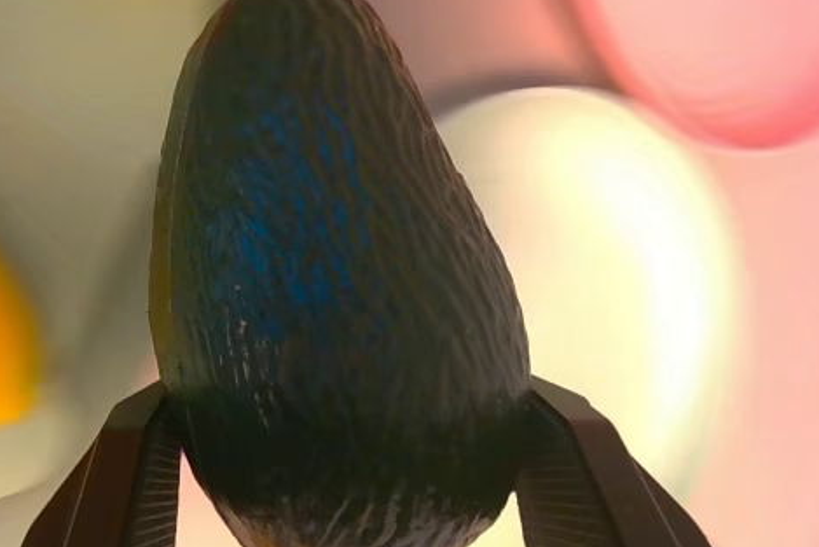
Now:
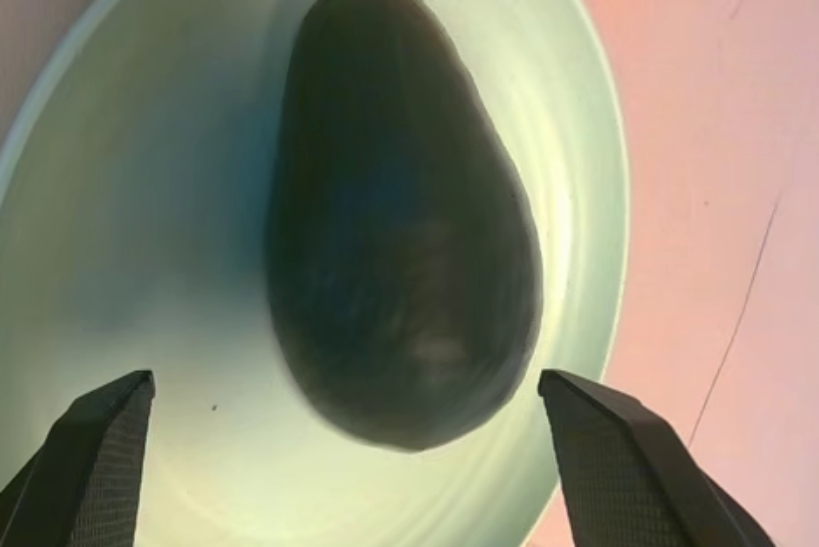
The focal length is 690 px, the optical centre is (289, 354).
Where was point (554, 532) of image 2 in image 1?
out of view
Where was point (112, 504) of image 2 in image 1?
on the gripper
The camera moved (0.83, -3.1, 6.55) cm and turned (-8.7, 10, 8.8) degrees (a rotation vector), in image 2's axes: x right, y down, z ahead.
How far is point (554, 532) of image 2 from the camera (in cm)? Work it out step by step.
In image 1: out of view, so can't triangulate
Depth by eye ≈ 25.8 cm
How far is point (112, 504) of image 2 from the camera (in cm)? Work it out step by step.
In image 1: it moves with the camera, so can't triangulate
Depth by eye ≈ 10.4 cm
